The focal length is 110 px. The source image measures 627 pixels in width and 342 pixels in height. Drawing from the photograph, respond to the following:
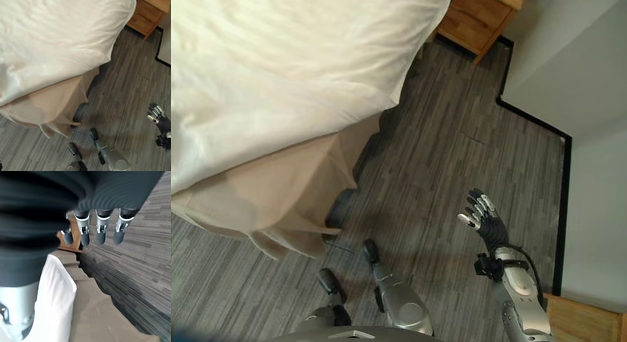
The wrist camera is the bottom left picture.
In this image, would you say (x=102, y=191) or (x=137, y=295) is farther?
(x=137, y=295)

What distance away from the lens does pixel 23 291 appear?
0.083 m

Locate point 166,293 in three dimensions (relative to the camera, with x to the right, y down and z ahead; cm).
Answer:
(47.7, 22.3, 66.4)

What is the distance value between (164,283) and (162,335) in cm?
30.3

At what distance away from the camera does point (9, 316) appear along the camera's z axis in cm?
8.9

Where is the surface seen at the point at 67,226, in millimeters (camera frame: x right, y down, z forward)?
(-12, -20, 76)

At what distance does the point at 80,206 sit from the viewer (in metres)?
0.083

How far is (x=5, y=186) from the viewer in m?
0.045

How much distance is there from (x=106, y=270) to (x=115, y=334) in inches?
25.26

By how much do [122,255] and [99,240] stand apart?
81.4 cm

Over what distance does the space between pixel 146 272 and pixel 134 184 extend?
2.680 feet

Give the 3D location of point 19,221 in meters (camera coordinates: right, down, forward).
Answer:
(-0.032, -0.017, 0.054)

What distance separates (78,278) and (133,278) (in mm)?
409

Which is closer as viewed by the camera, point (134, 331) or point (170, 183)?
point (134, 331)

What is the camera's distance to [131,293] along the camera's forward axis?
2.753ft

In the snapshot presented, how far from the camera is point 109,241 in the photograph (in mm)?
1091

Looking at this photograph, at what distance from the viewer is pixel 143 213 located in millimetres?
838

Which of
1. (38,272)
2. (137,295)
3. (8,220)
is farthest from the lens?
(137,295)

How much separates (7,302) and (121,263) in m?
0.937

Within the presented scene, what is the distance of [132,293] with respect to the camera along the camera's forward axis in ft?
2.707

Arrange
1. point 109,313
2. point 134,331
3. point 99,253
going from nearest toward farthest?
1. point 134,331
2. point 109,313
3. point 99,253

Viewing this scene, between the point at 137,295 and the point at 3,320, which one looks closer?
the point at 3,320

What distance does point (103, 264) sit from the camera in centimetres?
111.5
